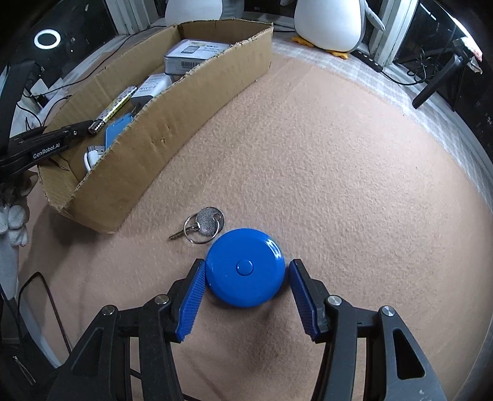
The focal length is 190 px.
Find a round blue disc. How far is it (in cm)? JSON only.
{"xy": [245, 267], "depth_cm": 10.9}
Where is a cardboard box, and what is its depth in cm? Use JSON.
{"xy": [98, 199], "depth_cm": 9.3}
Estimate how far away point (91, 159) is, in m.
0.122
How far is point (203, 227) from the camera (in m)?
0.132
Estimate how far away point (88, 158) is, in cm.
12.1
